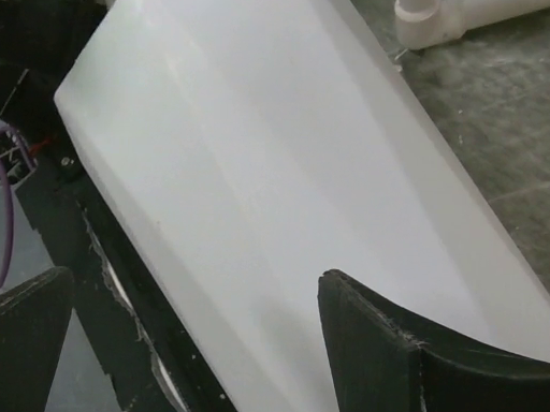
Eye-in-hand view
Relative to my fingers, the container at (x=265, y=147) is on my right.
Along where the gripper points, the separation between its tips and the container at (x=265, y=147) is 3.2 in.
